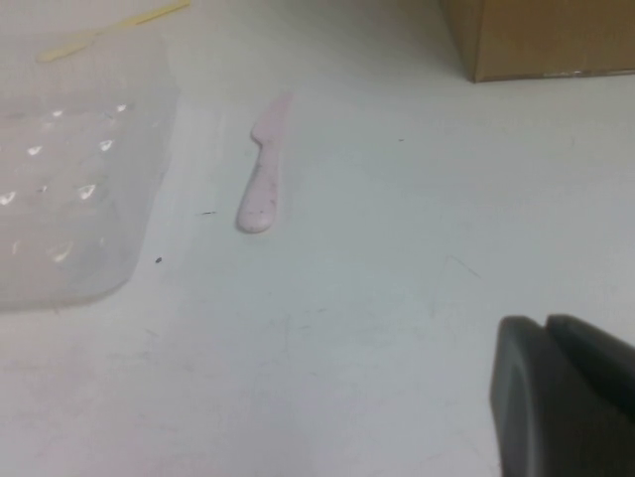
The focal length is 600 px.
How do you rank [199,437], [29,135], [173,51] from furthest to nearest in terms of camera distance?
[173,51] → [29,135] → [199,437]

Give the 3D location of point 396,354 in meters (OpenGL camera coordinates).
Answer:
(0.040, -0.050, -0.273)

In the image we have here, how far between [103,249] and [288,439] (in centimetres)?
16.5

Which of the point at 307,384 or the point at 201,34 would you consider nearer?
the point at 307,384

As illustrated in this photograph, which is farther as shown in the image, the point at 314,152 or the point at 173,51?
the point at 173,51

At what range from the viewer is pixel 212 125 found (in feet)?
1.458

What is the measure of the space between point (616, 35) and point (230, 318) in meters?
0.338

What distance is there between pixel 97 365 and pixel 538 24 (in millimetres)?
360

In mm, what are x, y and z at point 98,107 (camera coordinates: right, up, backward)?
(-164, 107, -470)

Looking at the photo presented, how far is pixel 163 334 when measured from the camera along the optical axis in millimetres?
294

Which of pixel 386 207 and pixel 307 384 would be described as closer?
pixel 307 384

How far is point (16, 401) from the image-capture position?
271mm

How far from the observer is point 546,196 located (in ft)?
1.147

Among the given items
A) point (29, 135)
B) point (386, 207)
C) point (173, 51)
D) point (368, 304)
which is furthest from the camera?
point (173, 51)

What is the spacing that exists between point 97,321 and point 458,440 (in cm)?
18.3

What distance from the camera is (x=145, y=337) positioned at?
11.58 inches

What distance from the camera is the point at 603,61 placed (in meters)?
0.440

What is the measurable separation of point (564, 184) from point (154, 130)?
0.923 feet

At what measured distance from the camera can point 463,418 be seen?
246mm

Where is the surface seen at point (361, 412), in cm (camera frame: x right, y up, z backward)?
(2.2, -7.0, -25.2)

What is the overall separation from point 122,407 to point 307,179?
0.183m

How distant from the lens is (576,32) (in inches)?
16.68

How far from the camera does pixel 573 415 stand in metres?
0.074
